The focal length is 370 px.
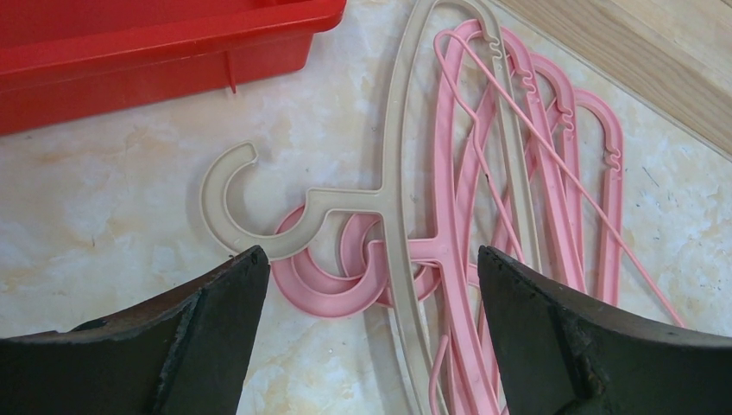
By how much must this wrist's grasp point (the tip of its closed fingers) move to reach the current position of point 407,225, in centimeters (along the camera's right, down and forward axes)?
(2.6, -0.6, 12.9)

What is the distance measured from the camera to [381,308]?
0.843 feet

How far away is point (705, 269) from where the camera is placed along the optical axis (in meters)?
0.348

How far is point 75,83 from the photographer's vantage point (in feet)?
0.646

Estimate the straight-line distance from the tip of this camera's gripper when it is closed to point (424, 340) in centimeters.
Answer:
10.6

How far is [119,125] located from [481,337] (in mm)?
282

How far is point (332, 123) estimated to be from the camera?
0.283 meters

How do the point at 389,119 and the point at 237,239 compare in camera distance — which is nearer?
the point at 237,239

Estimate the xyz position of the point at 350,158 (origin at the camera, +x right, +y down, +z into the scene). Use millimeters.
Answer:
(-16, -37, 280)

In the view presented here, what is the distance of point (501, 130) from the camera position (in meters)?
0.301

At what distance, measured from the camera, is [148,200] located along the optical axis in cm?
23.5

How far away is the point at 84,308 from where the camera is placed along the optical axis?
211mm

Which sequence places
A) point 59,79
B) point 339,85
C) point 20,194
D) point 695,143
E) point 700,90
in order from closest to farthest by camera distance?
point 59,79 < point 20,194 < point 339,85 < point 700,90 < point 695,143

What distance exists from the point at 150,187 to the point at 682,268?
44.6 cm

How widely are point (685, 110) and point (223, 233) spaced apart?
448mm

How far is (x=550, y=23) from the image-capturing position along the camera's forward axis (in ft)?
1.173

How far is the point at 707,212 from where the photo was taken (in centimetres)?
36.8

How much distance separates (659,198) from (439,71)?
0.247 meters

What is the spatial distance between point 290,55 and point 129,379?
23.4 centimetres

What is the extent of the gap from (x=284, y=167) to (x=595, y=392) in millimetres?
228

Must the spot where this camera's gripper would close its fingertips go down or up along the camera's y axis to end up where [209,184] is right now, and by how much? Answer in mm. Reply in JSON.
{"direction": "up", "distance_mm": 34}

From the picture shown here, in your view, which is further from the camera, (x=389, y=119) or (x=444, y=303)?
(x=389, y=119)

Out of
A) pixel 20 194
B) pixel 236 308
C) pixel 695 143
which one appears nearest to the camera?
pixel 236 308

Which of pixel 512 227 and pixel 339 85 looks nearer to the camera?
pixel 512 227

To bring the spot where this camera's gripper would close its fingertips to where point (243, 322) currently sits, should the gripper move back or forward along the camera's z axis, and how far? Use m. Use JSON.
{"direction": "back", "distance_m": 0.031}

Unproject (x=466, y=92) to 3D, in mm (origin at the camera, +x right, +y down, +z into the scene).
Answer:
(83, -100, 326)

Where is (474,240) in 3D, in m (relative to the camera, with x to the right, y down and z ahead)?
(0.079, 0.026, 0.290)
